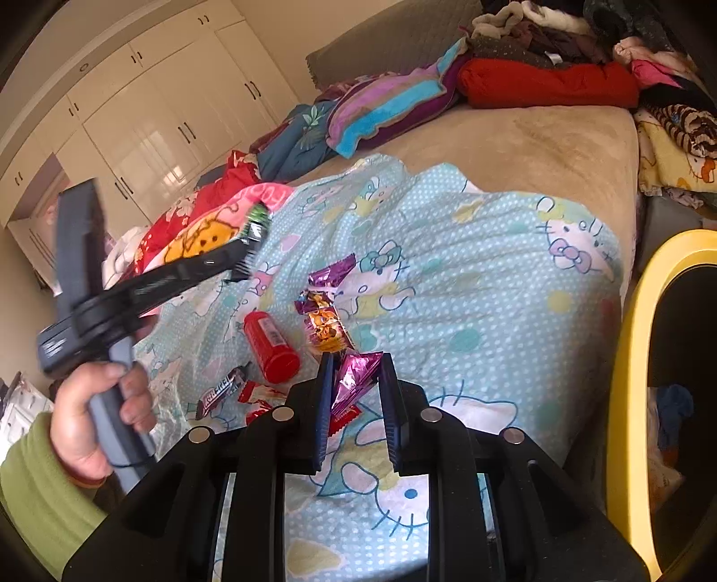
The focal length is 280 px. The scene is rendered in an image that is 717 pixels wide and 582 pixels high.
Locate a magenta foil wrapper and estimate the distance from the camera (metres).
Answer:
(354,381), 0.115 metres

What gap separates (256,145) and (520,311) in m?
1.42

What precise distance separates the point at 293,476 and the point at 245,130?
2.96 m

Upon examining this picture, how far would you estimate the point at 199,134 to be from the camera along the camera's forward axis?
2.00 meters

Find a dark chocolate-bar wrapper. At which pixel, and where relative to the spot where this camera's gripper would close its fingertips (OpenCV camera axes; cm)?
(220, 390), offset (-13.0, 5.4, 9.7)

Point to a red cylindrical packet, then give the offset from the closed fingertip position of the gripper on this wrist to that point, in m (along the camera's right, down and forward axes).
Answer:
(269, 347), offset (-0.073, 0.008, 0.087)

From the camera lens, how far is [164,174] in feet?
6.41

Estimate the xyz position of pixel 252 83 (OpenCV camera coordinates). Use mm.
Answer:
(-1068, -2184, 2068)

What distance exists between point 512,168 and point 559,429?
1.026 feet

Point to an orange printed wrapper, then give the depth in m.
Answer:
(325, 331), 0.155 m

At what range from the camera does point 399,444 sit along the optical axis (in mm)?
71

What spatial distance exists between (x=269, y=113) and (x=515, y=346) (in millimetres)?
3075

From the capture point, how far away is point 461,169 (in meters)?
0.35

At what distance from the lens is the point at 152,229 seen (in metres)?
0.77

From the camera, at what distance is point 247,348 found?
0.903ft

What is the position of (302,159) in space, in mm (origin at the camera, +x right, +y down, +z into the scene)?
(-169, -427, 785)

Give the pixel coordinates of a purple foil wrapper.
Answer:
[332, 276]

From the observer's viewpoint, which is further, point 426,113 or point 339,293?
point 426,113

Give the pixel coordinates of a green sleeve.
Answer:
(41, 502)

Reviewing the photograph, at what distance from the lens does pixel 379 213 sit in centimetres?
32.6

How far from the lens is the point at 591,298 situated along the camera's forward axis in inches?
5.92

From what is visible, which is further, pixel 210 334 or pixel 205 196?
pixel 205 196

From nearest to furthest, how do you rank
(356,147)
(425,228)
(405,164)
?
(425,228), (405,164), (356,147)
